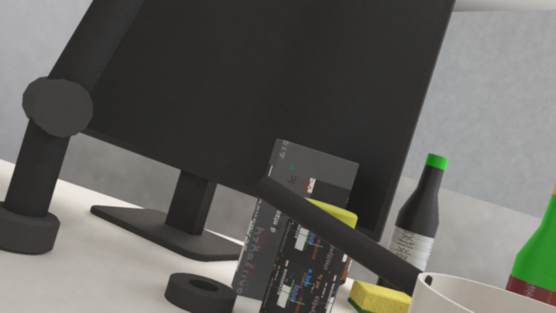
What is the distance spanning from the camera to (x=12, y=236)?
1.823 feet

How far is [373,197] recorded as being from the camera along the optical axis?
73.4 cm

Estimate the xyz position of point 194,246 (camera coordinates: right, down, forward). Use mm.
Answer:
(-115, 123, 798)

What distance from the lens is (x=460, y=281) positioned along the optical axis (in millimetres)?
479

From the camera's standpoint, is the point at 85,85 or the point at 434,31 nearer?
the point at 85,85

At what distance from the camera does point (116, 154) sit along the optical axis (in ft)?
4.050

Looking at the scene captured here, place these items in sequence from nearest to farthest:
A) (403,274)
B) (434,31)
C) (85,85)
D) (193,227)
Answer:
(403,274) → (85,85) → (434,31) → (193,227)

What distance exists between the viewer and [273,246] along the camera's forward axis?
2.174 feet

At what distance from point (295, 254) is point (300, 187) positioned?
0.121 m

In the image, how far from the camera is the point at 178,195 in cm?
88.9

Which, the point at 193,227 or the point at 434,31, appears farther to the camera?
the point at 193,227

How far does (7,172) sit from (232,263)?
0.434 metres

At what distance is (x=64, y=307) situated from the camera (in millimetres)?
465

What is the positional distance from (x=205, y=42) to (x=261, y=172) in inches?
9.06

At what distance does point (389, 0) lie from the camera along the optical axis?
0.759 meters

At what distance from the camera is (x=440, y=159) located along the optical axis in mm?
834

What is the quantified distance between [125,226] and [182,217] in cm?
9.6

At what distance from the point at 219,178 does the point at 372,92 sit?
0.832ft

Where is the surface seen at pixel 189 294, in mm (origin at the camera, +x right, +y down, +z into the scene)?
(-84, 130, 550)

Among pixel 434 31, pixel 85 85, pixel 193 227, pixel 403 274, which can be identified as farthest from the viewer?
pixel 193 227

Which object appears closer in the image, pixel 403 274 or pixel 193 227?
pixel 403 274

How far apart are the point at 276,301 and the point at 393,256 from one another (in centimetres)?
15.2

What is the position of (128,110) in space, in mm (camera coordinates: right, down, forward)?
(-243, -75, 946)
